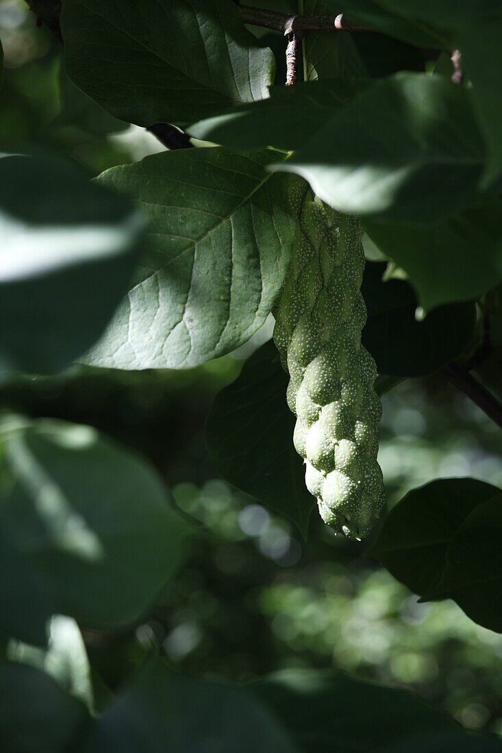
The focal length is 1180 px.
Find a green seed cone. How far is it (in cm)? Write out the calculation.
Position in the image: (331, 367)
Endpoints: (309, 193), (349, 536)
Span in pixels = √((349 - 309)² + (536 - 193)²) = 345 px
Real span ≈ 9.6 cm
Distance from the camera = focal length · real span / span in pixels = 1180 · 9.6 / 345 = 32.8 cm
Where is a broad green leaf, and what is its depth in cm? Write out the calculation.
Position in the image: (201, 257)
Endpoints: (157, 367), (240, 155)
Span in pixels = √((240 - 157)² + (367 - 155)²) = 228 px
Real span ≈ 6.8 cm
Distance from the camera = focal length · real span / span in pixels = 1180 · 6.8 / 228 = 35.2 cm
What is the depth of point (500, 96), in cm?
25.3
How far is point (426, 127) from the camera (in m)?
0.271
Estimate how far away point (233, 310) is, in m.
0.351
